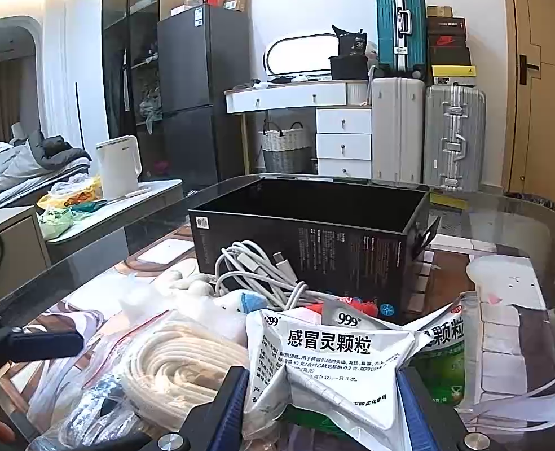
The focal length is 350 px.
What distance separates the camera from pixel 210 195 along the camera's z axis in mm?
690

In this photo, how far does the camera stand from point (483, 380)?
165mm

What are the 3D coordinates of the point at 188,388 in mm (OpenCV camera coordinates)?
(-44, 74, 146)

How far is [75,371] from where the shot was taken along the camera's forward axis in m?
0.21

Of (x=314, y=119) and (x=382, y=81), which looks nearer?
(x=382, y=81)

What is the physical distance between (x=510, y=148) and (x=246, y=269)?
2.40m

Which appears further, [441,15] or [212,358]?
[441,15]

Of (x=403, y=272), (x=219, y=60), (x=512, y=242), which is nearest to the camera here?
(x=403, y=272)

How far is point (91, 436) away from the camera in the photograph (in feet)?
0.43

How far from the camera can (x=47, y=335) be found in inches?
7.00

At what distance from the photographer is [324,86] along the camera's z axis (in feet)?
6.45

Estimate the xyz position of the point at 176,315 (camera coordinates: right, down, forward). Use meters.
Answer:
(-0.056, 0.047, 0.178)

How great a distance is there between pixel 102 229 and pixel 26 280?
325mm

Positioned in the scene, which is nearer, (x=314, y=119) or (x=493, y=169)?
(x=493, y=169)

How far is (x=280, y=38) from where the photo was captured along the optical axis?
236.6 centimetres

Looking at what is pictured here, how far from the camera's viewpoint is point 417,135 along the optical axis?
1807mm

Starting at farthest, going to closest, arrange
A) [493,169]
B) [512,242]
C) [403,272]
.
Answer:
[493,169]
[512,242]
[403,272]

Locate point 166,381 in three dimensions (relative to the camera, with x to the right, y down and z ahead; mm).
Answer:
(-54, 70, 146)

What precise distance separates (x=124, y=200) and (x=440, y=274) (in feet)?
3.58

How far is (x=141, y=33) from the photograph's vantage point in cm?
247.6

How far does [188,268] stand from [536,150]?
243.7cm

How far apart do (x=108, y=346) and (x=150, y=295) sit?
59 millimetres

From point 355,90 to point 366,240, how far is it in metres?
1.94
